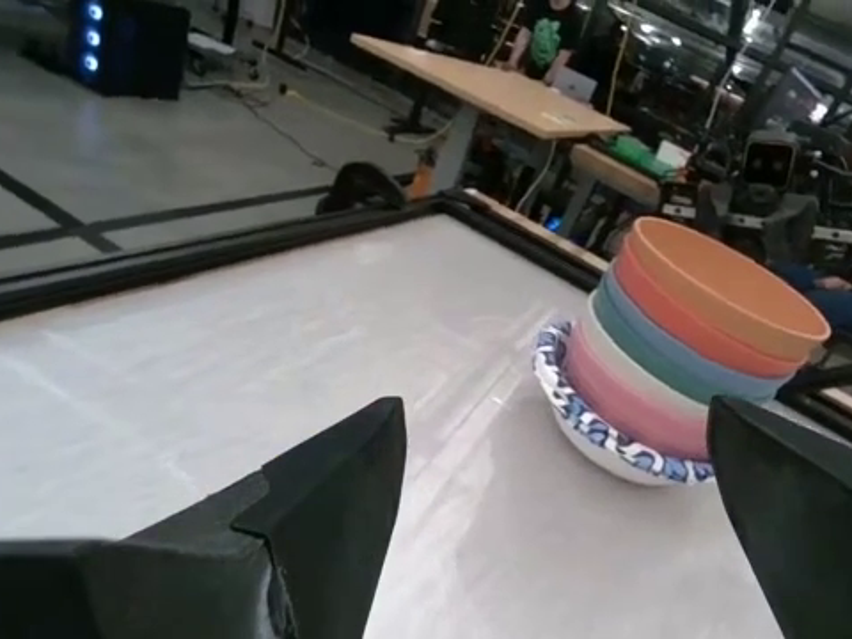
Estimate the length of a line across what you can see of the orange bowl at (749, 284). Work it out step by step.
True size ≈ 14.2 cm
Edge pixels: (629, 236), (820, 342)
Size in pixels = sqrt((820 - 629)^2 + (342 - 236)^2) = 218 px
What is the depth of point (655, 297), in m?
0.373
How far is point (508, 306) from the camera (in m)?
0.649
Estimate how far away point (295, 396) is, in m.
0.380
